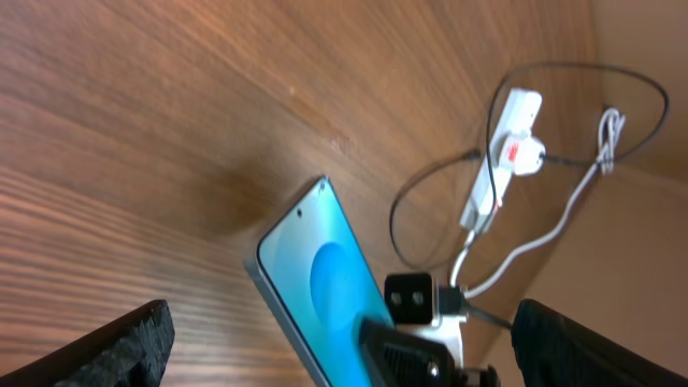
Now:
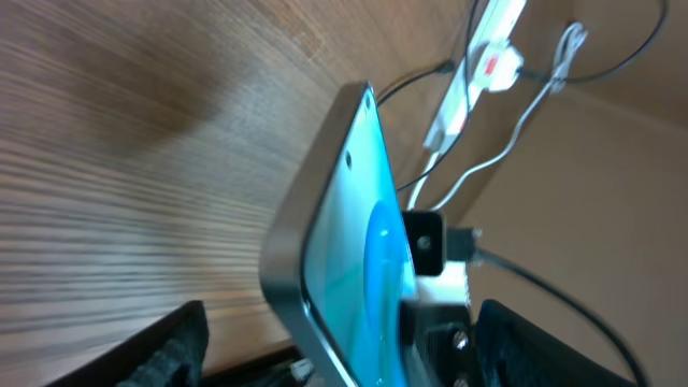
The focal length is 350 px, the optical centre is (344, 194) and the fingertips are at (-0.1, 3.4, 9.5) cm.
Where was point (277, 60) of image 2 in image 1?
[320, 159]
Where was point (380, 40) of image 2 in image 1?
[405, 138]
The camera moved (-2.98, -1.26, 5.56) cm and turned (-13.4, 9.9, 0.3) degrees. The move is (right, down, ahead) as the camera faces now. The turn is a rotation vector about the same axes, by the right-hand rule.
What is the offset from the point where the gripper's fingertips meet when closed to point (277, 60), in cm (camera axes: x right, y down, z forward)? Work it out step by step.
In image 1: (320, 159)
Lens distortion: small
Without the rotation = (320, 159) rotated by (13.4, -9.9, -0.3) degrees = (254, 71)
Parallax in x = 254 - 277 = -23 px
Pixels from centre = 254 - 344 = -90 px
Depth = (focal length * move right - pixels from centre * move ahead) / parallax = (350 * (-2.98) - (-90) * 5.56) / (-23) = (-1043 - (-500.4)) / (-23) = -542.6 / (-23) = 23.6 cm
Right of the camera = (x - centre x) * depth / focal length = (277 - 344) * 23.6 / 350 = -4.5 cm
Down from the camera = (y - centre y) * depth / focal length = (60 - 194) * 23.6 / 350 = -9.0 cm
Offset = (right, down, depth) - fingertips = (-4.5, -9.0, 23.6) - (-0.1, 3.4, 9.5) = (-4.4, -12.4, 14.1) cm
If I closed now, would that point be between the fingertips? no
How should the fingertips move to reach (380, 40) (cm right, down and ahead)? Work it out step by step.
In image 1: (405, 138)
Lens distortion: small
Without the rotation = (405, 138) rotated by (13.4, -9.9, -0.3) degrees = (345, 50)
Parallax in x = 345 - 380 = -35 px
Pixels from centre = 345 - 344 = 1 px
Depth = (focal length * move right - pixels from centre * move ahead) / parallax = (350 * (-2.98) - 1 * 5.56) / (-35) = (-1043 - 5.56) / (-35) = -1048.56 / (-35) = 30.0 cm
Right of the camera = (x - centre x) * depth / focal length = (380 - 344) * 30.0 / 350 = 3.1 cm
Down from the camera = (y - centre y) * depth / focal length = (40 - 194) * 30.0 / 350 = -13.2 cm
Offset = (right, down, depth) - fingertips = (3.1, -13.2, 30.0) - (-0.1, 3.4, 9.5) = (3.2, -16.6, 20.5) cm
If I closed now, would that point be between the fingertips? no
